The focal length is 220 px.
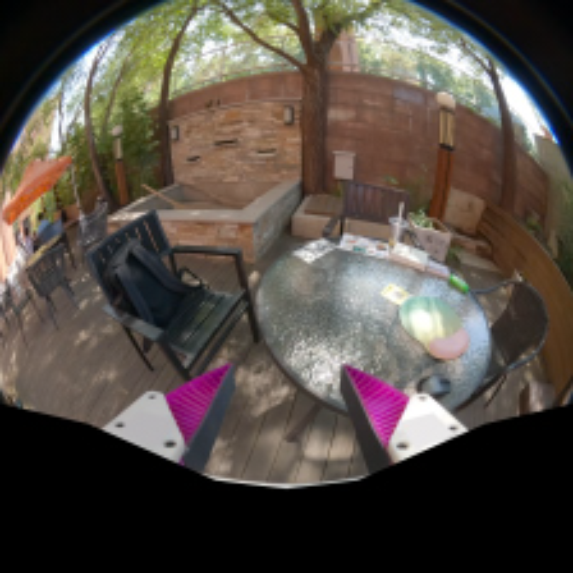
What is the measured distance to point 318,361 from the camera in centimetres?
46.2

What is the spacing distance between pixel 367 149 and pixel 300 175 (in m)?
1.180

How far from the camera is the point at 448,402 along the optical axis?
0.337 metres

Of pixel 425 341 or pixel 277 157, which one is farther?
pixel 277 157

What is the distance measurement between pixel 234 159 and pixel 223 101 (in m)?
1.257

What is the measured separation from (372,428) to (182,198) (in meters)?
4.750

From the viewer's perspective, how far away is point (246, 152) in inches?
126.81

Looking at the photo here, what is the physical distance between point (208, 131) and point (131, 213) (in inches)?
78.52

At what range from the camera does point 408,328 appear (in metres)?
0.523

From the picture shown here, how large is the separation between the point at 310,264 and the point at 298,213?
1.978 m

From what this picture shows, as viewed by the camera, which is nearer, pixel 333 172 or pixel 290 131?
pixel 290 131

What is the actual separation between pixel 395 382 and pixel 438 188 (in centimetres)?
247.5

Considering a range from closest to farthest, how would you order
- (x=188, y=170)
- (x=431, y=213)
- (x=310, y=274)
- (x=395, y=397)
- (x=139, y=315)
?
1. (x=395, y=397)
2. (x=310, y=274)
3. (x=139, y=315)
4. (x=431, y=213)
5. (x=188, y=170)

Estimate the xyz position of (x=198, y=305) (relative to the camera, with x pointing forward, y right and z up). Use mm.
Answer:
(1060, -444, -100)

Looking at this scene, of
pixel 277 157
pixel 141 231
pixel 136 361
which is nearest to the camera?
pixel 141 231

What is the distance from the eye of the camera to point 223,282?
2014mm

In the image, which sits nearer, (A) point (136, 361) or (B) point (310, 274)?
(B) point (310, 274)

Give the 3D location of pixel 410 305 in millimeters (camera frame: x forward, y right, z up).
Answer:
(592, 367, -59)

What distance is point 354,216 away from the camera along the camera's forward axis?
4.918 feet

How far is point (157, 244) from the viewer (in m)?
1.054

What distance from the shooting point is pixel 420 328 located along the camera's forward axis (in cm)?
51.7

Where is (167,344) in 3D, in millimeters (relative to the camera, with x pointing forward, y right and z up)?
(651, -396, -194)

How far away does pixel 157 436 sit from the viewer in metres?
0.062
